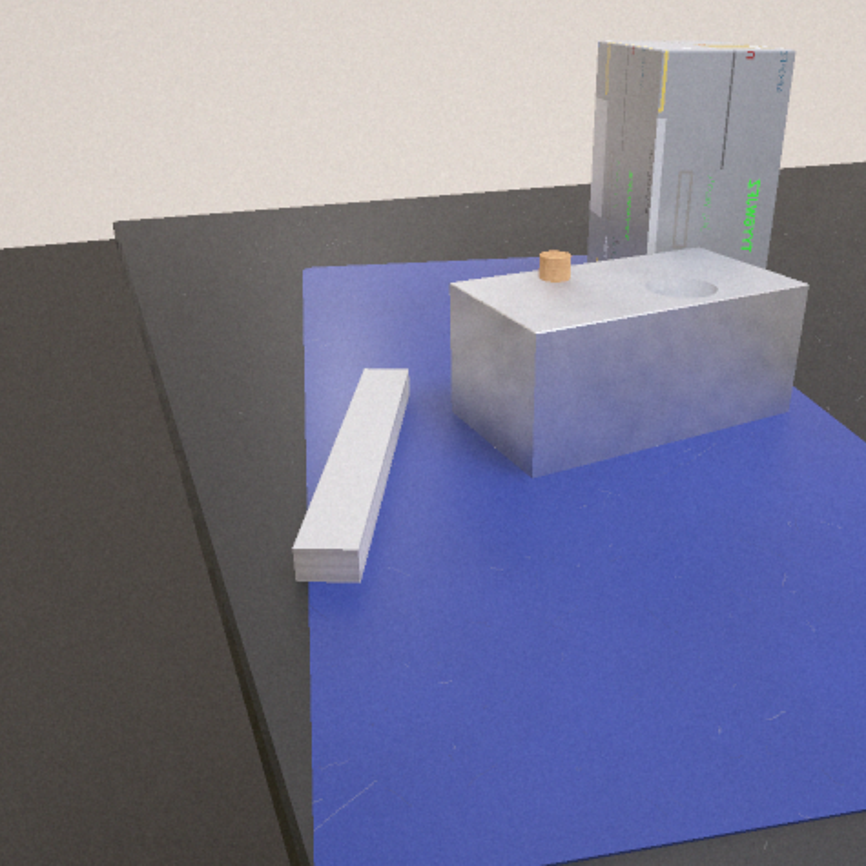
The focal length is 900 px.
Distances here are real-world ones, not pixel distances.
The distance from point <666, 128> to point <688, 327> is 0.13m.
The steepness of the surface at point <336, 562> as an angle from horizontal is 90°.
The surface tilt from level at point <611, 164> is 90°.
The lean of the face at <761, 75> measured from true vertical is 0°.
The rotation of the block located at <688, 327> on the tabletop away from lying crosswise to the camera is 25°.
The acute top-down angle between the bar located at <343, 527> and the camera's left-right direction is 85°.
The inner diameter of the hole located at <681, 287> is 0.03m.
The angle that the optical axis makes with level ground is 26°.
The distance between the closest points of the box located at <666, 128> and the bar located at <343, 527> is 0.14m.
